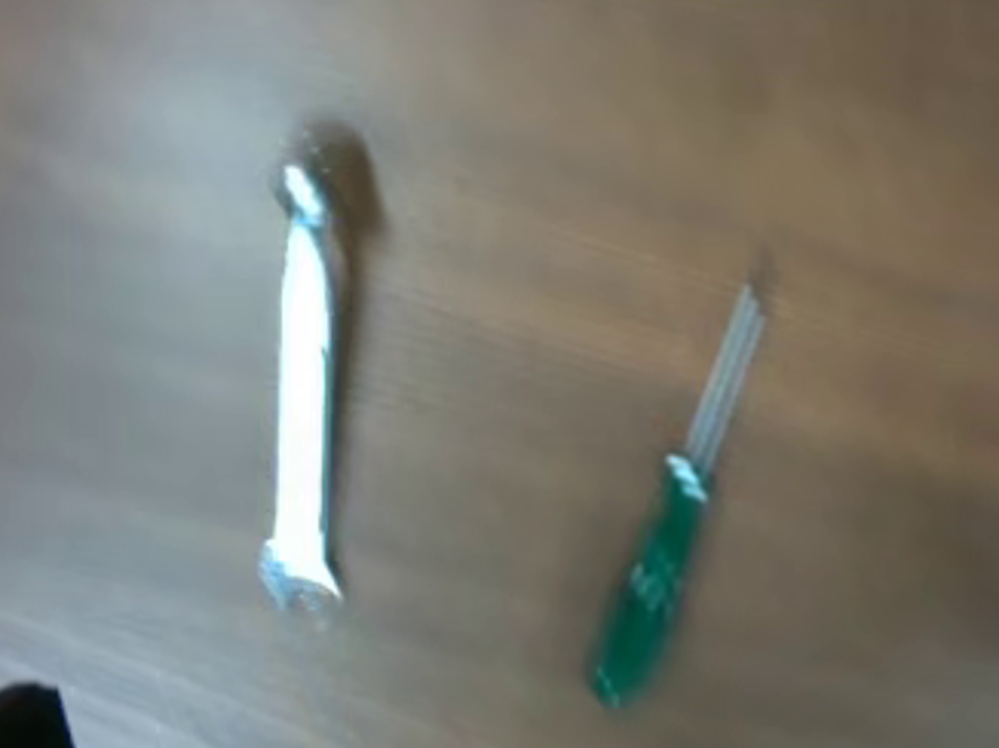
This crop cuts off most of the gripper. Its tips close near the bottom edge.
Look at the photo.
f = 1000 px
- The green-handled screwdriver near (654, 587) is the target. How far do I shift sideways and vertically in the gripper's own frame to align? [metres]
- It's 0.030 metres right and 0.106 metres down in the gripper's frame.
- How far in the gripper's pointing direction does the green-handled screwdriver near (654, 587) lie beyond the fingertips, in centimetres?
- 15.9 centimetres along the approach axis.
